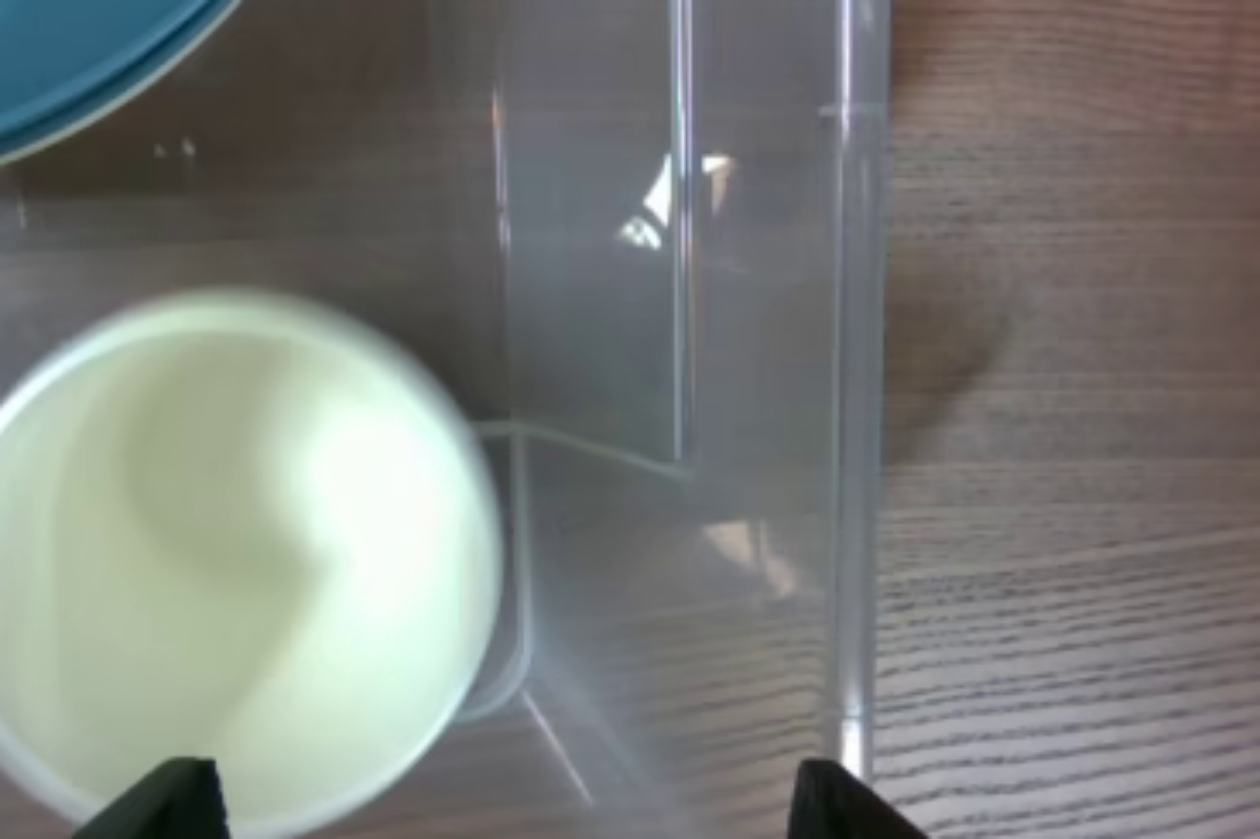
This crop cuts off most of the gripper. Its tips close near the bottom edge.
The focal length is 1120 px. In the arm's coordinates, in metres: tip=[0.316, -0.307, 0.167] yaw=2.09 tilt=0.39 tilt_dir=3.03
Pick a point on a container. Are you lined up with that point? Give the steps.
Container: at (522, 138)
Going straight down, the gripper lands at: (333, 455)
Gap right in the image: about 0.044 m
Gap up in the image: about 0.075 m
Image right, in the arm's axes = (cos(yaw), sin(yaw)) = (cos(2.09), sin(2.09)) = (-0.496, 0.868)
Image up, in the arm's axes = (-sin(yaw), cos(yaw)) = (-0.868, -0.496)
Move = gap right * image right + gap up * image up = 0.044 * (-0.496, 0.868) + 0.075 * (-0.868, -0.496) = (-0.087, 0.001) m
New position = tip + move = (0.316, -0.307) + (-0.087, 0.001) = (0.229, -0.306) m
Distance to move = sqrt((-0.087)^2 + 0.001^2) = 0.087 m
Lined up (within 0.02 m)? 0.087 >= 0.02, so no
